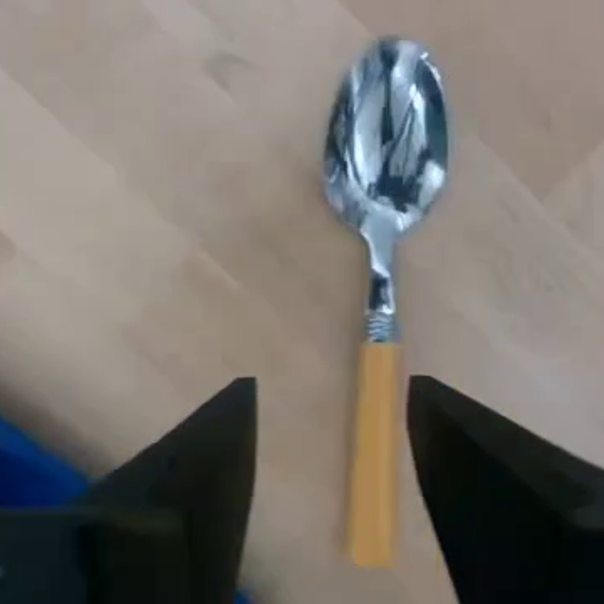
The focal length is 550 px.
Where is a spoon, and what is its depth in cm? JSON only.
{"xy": [385, 252], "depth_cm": 18.7}
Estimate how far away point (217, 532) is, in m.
0.070
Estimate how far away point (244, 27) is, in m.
0.178
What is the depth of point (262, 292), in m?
0.196
